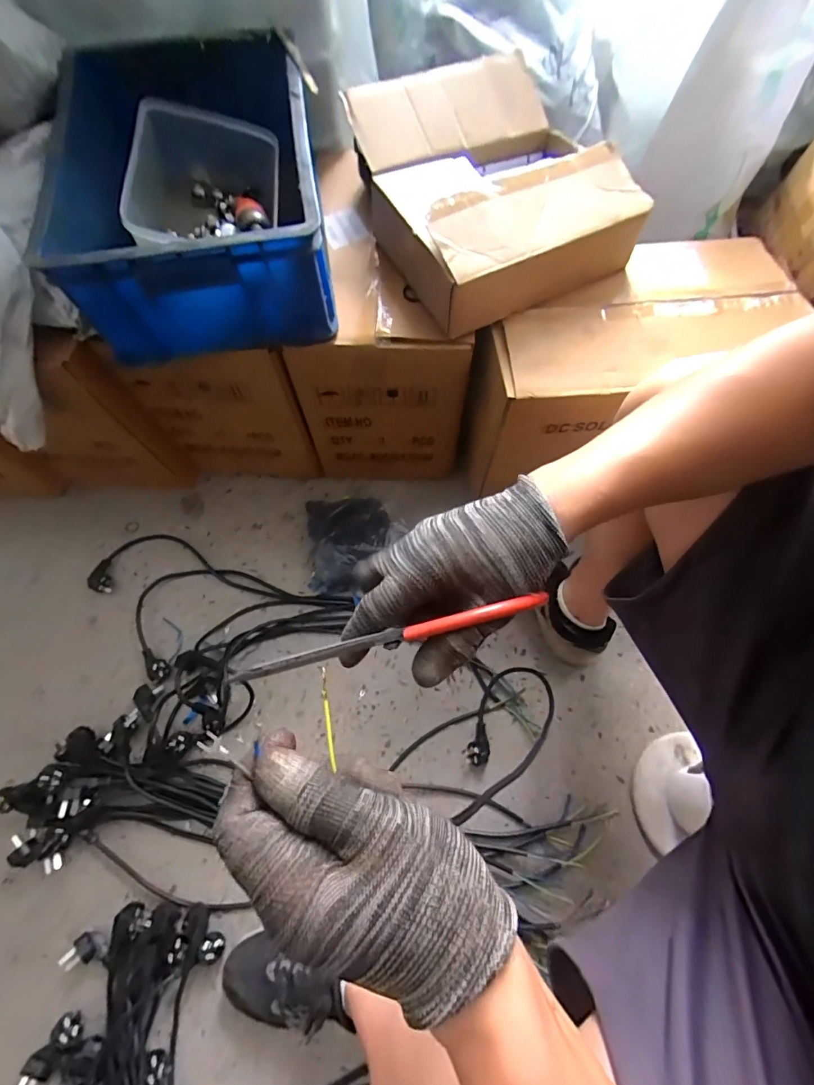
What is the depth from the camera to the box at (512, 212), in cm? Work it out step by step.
Edges: (449, 65), (547, 301)
Actual size parallel to the image plane ≈ 36.1 cm
Size in pixels = √((547 - 449)² + (301 - 65)²) = 256 px
Focal length ≈ 430 px
Distance = focal length × actual size / size in pixels = 430 × 36.1 / 256 = 60.6 cm
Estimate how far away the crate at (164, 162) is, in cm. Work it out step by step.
Edges: (166, 39), (166, 362)
Actual size parallel to the image plane ≈ 42.7 cm
Size in pixels = 362 - 39 = 323 px
Distance = focal length × actual size / size in pixels = 430 × 42.7 / 323 = 56.8 cm
